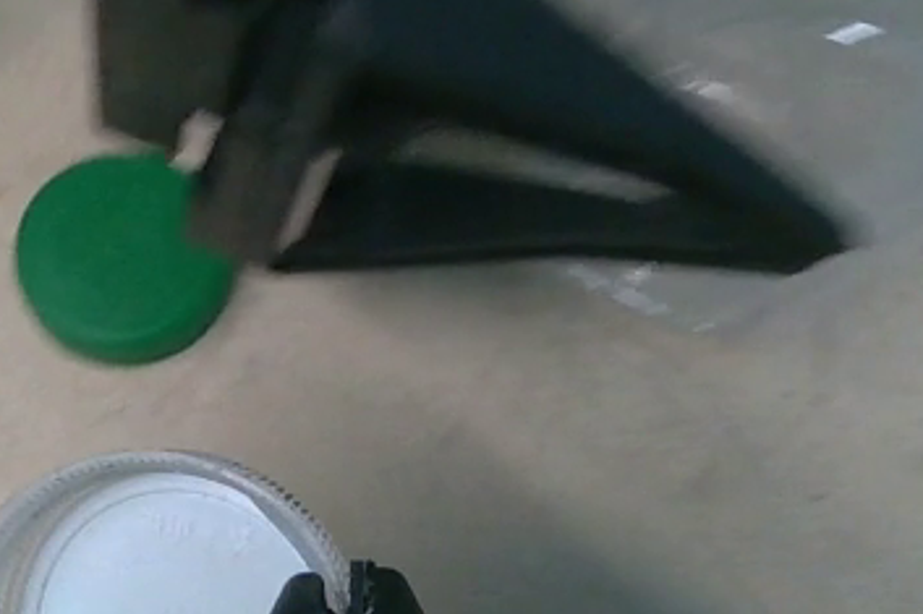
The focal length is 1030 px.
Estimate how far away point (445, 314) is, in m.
0.20
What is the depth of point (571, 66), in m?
0.11
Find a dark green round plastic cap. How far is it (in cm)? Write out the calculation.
Location: (113, 278)
Edges: (74, 168), (165, 356)
Span in pixels = √((165 − 74)² + (356 − 168)²) = 209 px
True span ≈ 4.0 cm
Depth = focal length × true span / span in pixels = 1030 × 4.0 / 209 = 19.7 cm
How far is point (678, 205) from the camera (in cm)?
13.0
